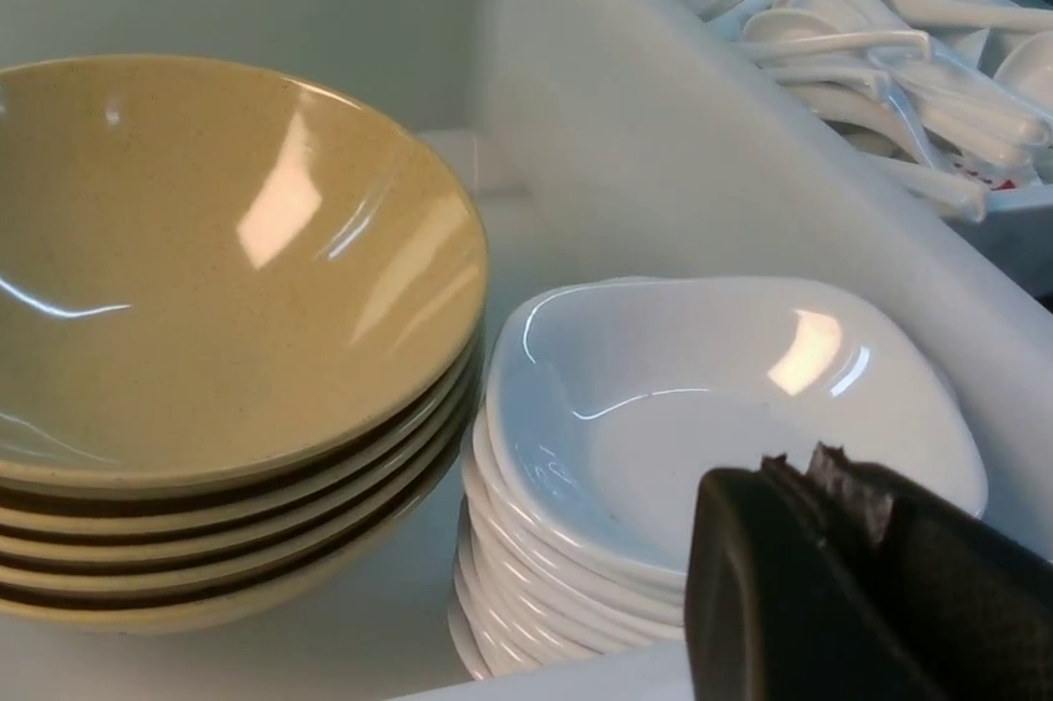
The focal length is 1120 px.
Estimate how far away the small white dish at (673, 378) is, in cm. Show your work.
Physical size: about 13.2 cm
Opposite edges: (497, 462), (929, 365)
Size in the image = sqrt((929 - 497)^2 + (462 - 365)^2) = 443 px
Depth = focal length * physical size / size in the image = 1120 * 13.2 / 443 = 33.4 cm
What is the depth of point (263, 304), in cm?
41.7
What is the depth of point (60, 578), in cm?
30.7
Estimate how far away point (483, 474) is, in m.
0.321
